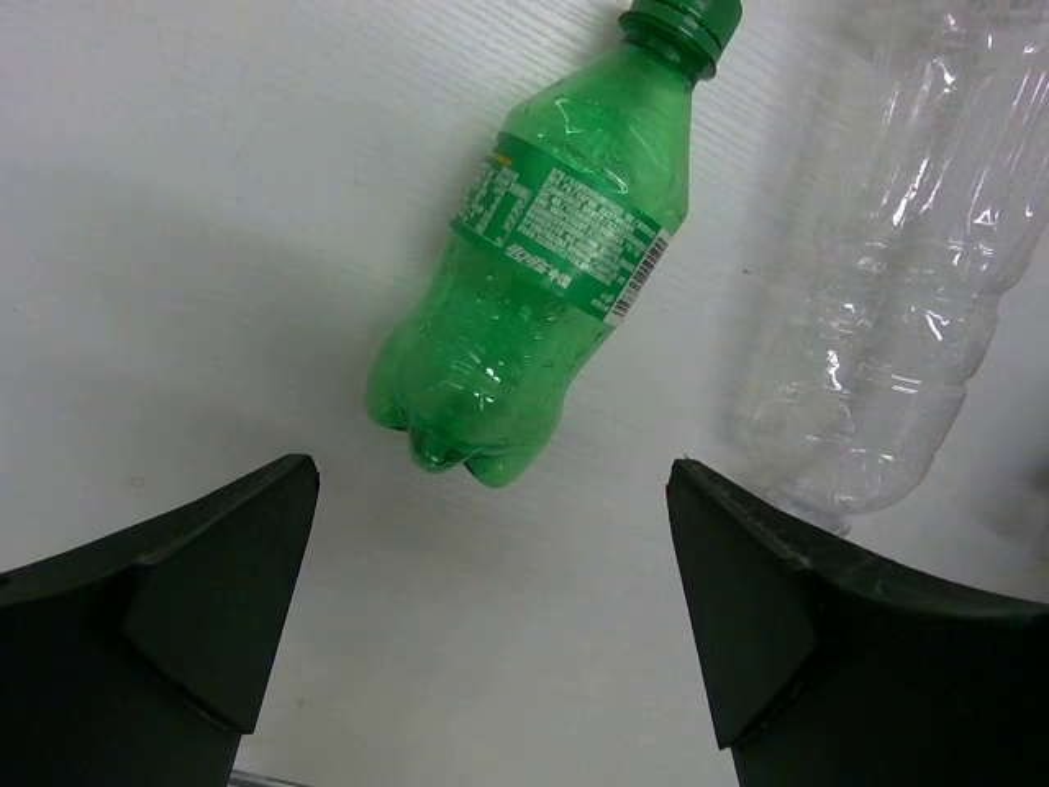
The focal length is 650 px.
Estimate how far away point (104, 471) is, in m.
0.24
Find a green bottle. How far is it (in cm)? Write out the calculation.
Pixel: (569, 213)
Opposite edges: (475, 177), (649, 271)
Apparent span = sqrt((649 - 475)^2 + (271 - 177)^2) = 198 px
Real span: about 5.7 cm
Depth = focal length * real span / apparent span = 650 * 5.7 / 198 = 18.7 cm
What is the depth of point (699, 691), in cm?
30.9
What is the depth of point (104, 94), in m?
0.20
